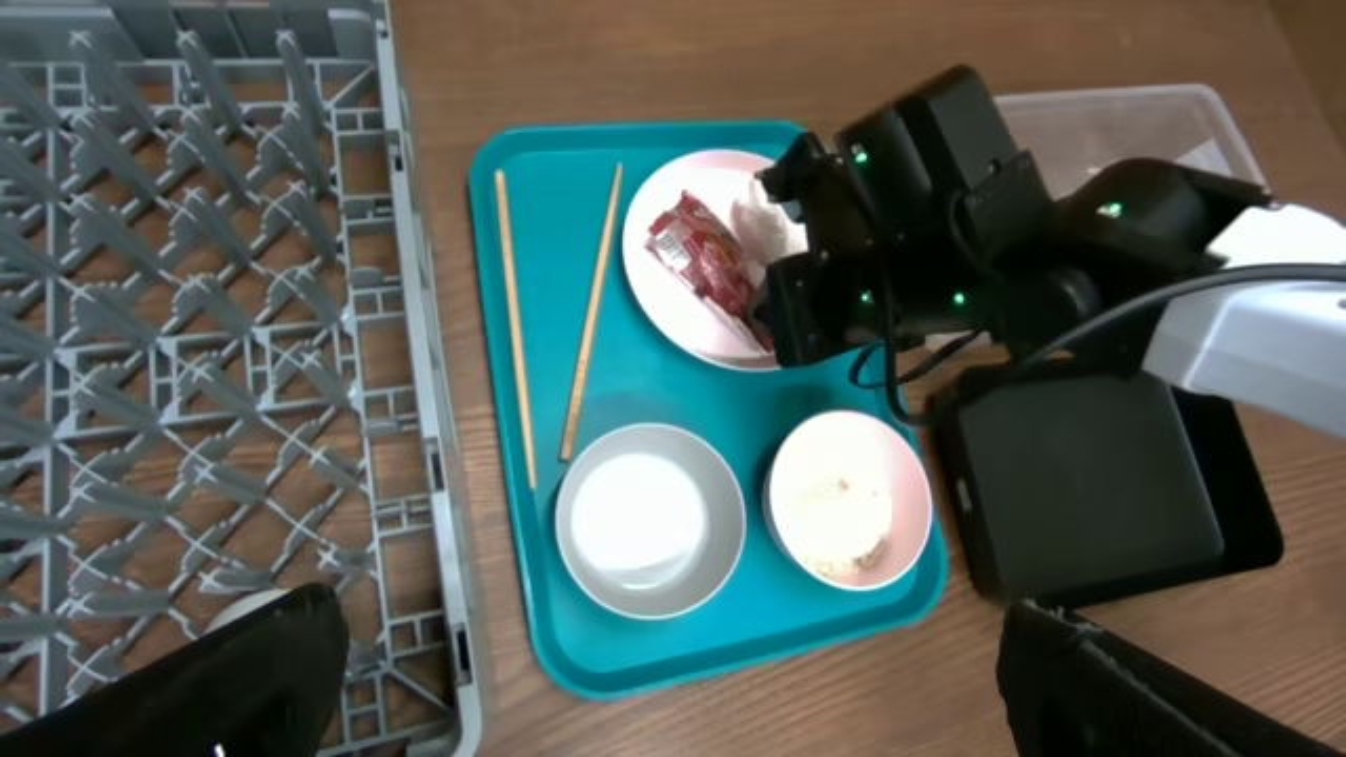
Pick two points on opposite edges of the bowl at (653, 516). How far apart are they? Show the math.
True size ≈ 12.0 cm
Edge pixels: (650, 425), (650, 619)
Size in pixels = 619 − 425 = 194 px
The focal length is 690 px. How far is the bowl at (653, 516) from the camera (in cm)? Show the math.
Distance = focal length × true size / size in pixels = 690 × 12.0 / 194 = 42.7 cm
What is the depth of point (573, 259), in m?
0.512
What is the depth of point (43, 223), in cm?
42.4
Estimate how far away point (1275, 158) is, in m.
0.754
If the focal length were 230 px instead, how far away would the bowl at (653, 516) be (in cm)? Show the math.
Distance = focal length × true size / size in pixels = 230 × 12.0 / 194 = 14.2 cm
